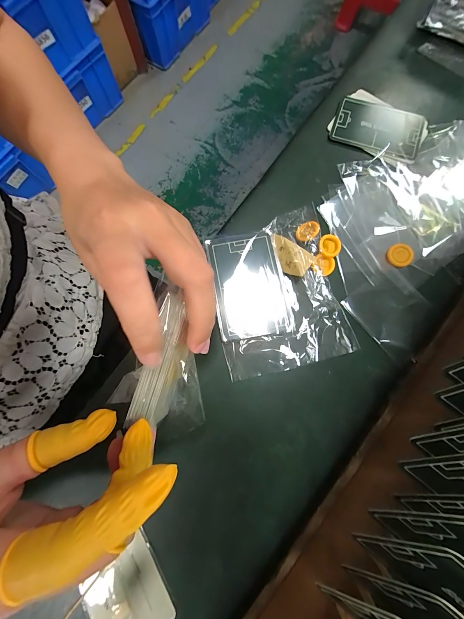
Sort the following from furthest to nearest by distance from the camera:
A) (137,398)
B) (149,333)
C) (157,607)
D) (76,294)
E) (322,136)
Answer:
(76,294) > (322,136) > (157,607) > (137,398) > (149,333)

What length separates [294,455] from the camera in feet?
0.63

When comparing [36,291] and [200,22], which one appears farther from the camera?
[200,22]

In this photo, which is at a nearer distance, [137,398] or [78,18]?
[137,398]

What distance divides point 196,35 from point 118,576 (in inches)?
74.94

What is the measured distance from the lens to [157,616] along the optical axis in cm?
17.4

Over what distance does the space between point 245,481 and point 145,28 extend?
1.64 m

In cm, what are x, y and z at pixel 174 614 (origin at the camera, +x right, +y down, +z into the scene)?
(-4.0, 21.2, 17.5)

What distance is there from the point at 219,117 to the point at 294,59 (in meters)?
0.53

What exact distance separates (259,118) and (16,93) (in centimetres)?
125.5

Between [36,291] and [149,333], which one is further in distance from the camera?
[36,291]

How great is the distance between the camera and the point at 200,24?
127.2 centimetres

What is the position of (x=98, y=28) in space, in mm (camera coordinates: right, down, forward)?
(-554, -1169, 1044)

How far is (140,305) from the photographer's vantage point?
106 mm

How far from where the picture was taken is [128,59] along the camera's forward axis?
3.735ft

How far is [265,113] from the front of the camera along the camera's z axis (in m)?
1.18

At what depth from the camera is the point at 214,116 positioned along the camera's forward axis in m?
1.18

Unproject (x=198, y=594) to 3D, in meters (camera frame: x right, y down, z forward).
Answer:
(-0.024, 0.200, 0.177)

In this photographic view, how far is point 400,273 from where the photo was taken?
8.63 inches

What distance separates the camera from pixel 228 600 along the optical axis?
0.569 ft

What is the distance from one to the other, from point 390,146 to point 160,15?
1469 millimetres

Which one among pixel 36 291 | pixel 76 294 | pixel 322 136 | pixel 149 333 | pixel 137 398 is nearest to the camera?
pixel 149 333

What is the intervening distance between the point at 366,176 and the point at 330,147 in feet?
0.15
